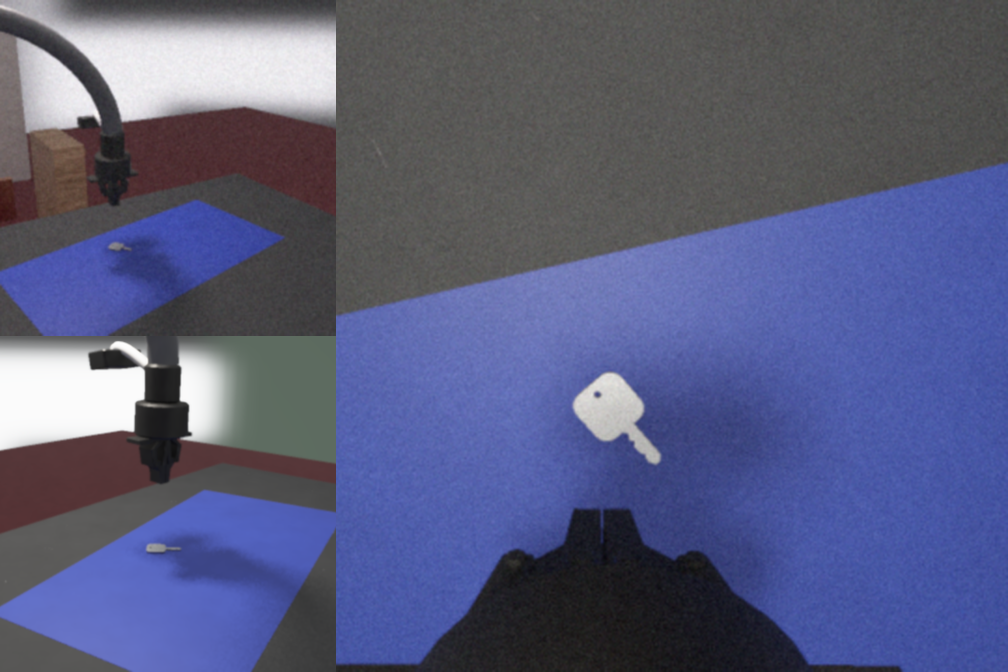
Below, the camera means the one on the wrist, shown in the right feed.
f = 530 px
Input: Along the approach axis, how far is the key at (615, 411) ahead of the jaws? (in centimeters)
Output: Moving straight along its axis, the tool tip reaches the level of the key at (615, 411) after 10.4cm.
